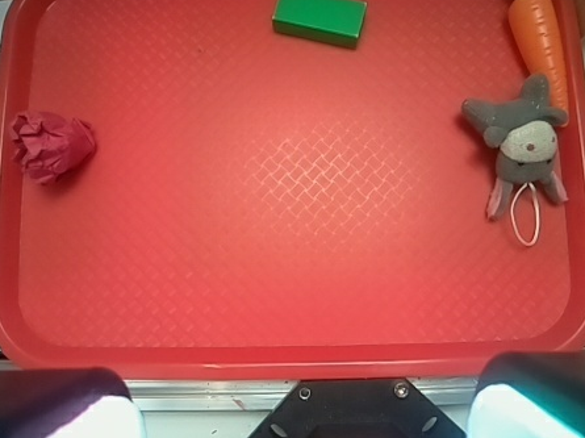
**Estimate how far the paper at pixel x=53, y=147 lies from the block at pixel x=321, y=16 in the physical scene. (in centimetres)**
20.1

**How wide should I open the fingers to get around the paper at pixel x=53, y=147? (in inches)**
2.0

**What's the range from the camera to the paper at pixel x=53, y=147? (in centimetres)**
26.9

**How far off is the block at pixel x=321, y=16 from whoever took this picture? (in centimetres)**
30.1

